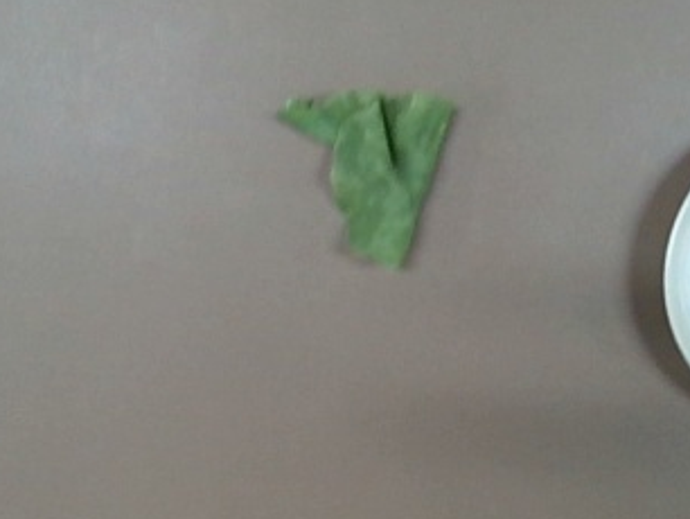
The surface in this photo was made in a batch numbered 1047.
Query: Estimate how far from the lens point x=158, y=490 is.
Result: roughly 57.5 centimetres
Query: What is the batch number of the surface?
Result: The batch number of the surface is 1047.
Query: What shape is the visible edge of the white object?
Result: The visible edge of the white object is curved, like part of a circle.
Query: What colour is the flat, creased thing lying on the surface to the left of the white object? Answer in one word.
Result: Green
Query: quick q: the lettuce leaf seen at x=373, y=170 under 88 centimetres from the cam? (yes/no)
Result: yes
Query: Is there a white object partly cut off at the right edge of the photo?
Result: Yes, part of a white object shows at the right edge.
